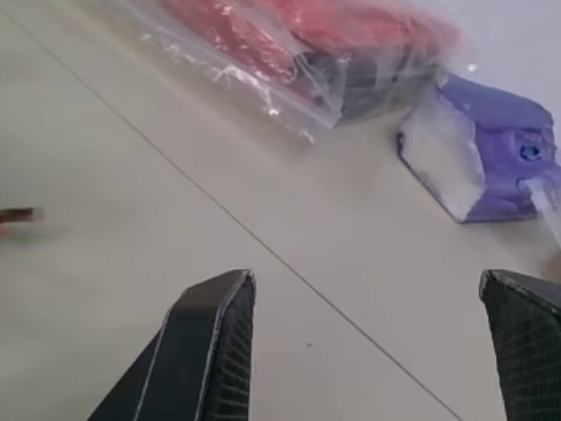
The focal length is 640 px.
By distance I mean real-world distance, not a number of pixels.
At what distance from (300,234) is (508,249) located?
0.17 m

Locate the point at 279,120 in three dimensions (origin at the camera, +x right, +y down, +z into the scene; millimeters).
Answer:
(0, -57, 414)

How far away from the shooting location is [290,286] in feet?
0.99

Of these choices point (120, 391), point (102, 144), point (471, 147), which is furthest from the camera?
point (471, 147)

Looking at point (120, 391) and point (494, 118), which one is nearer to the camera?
point (120, 391)

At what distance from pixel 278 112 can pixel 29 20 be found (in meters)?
0.17

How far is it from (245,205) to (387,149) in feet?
0.56

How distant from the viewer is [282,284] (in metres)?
0.30

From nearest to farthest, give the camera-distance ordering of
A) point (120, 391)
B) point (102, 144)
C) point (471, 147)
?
point (120, 391) → point (102, 144) → point (471, 147)

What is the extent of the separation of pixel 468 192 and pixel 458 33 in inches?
10.41

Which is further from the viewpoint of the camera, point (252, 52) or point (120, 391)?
point (252, 52)

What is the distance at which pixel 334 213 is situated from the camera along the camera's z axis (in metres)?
0.38

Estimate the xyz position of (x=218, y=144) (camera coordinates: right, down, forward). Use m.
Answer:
(-0.036, -0.039, 0.380)

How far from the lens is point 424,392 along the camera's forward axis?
0.920ft

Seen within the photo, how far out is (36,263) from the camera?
0.788 ft

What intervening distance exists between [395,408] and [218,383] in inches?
8.51

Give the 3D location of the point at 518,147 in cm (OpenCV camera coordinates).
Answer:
(17.7, -4.6, 47.9)

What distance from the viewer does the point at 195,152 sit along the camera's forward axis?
363mm

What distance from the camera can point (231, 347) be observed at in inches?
2.93

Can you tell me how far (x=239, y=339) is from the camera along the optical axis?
0.08m

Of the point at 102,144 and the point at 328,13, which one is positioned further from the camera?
the point at 328,13

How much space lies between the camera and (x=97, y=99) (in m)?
0.36
